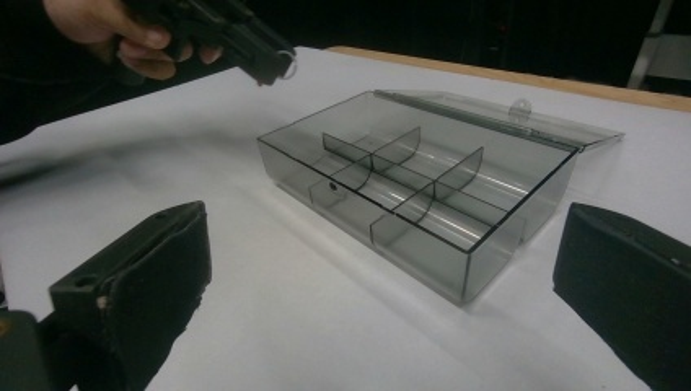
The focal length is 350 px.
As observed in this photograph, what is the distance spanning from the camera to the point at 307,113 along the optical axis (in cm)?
41.3

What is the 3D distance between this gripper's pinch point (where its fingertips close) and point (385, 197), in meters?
0.15

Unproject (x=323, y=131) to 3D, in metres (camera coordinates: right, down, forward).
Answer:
(-0.018, -0.057, 0.309)

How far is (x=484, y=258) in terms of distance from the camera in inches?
6.75

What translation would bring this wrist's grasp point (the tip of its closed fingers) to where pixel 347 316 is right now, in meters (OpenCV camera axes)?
(-0.007, 0.056, 0.076)

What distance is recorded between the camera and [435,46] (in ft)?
5.05

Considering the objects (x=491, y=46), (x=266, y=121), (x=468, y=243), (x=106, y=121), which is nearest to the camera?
(x=468, y=243)

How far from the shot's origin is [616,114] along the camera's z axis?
341 mm

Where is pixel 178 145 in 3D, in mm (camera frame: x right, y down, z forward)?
(-177, -54, 376)

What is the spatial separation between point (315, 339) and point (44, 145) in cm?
42.5

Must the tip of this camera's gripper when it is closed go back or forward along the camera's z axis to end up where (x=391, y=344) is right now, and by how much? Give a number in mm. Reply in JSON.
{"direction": "forward", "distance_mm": 60}

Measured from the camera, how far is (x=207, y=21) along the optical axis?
22.6 centimetres

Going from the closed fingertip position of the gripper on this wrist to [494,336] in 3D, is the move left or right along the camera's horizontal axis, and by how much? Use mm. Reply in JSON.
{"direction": "right", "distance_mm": 64}

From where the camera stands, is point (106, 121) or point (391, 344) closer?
point (391, 344)

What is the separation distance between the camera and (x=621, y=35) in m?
1.32

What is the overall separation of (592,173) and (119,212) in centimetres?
37.4

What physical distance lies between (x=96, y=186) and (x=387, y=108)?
10.89 inches

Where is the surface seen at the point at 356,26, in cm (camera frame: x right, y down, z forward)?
(4.8, -68.0, 141.2)

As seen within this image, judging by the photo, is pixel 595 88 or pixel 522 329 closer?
pixel 522 329

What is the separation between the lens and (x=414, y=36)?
154.2 cm

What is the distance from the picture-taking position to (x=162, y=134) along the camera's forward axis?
1.332ft

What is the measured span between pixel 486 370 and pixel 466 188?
137 millimetres

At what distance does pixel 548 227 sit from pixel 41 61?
0.39 m

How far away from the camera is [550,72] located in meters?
1.47

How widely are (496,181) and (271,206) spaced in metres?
0.17

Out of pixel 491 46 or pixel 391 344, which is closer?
pixel 391 344

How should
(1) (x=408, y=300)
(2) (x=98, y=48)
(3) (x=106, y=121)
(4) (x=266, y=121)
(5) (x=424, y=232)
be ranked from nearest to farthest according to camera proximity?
(5) (x=424, y=232)
(1) (x=408, y=300)
(2) (x=98, y=48)
(4) (x=266, y=121)
(3) (x=106, y=121)
